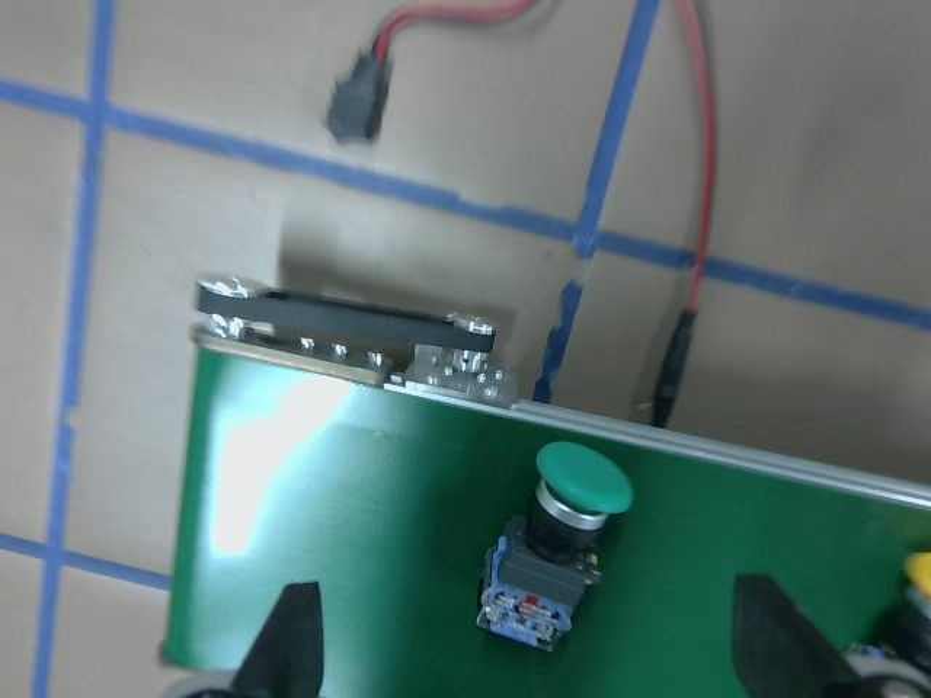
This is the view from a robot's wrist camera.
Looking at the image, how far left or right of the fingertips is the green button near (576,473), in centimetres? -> Something like 3 centimetres to the right.
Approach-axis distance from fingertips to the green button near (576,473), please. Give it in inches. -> Approx. 4 inches.
